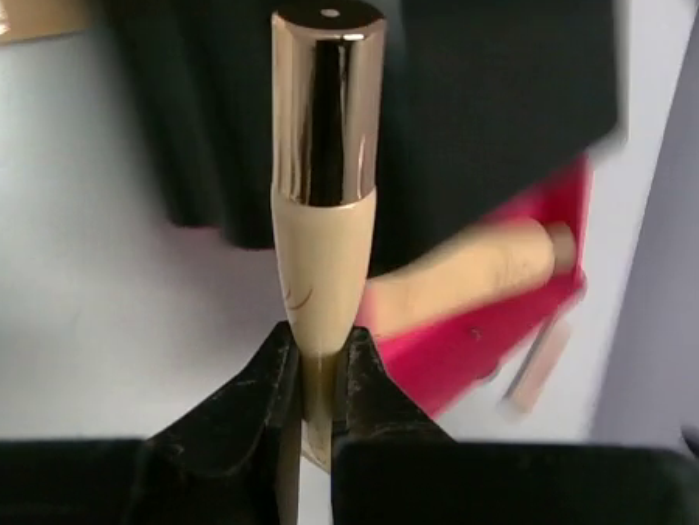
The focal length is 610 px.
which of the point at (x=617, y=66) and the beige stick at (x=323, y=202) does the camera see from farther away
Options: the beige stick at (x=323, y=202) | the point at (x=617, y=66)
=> the point at (x=617, y=66)
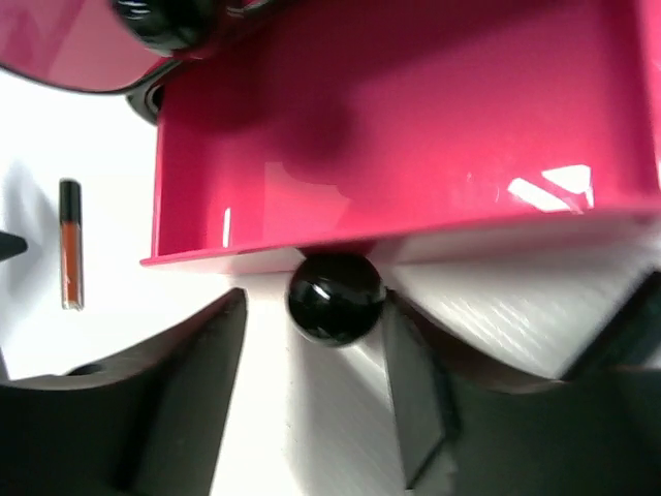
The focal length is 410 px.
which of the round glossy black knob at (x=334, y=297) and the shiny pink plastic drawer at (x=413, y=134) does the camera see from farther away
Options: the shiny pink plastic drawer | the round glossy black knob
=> the shiny pink plastic drawer
